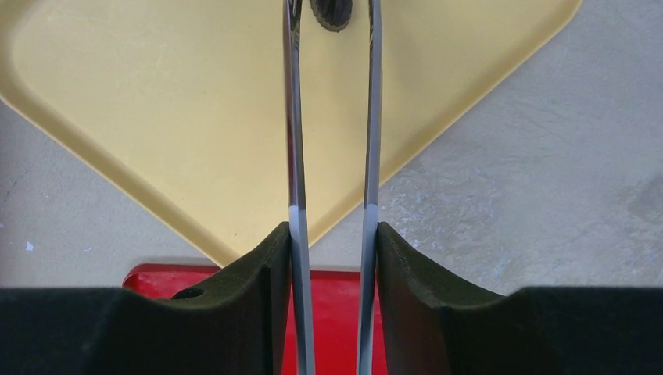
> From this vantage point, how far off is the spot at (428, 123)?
0.234 m
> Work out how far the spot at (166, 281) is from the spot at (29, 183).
0.108 m
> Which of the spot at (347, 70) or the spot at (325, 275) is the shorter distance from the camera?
The spot at (347, 70)
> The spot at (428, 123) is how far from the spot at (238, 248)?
0.163 m
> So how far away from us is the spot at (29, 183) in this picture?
0.219 m
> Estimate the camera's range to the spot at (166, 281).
0.251 m
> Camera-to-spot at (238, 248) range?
0.251 m
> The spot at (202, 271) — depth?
0.248 m
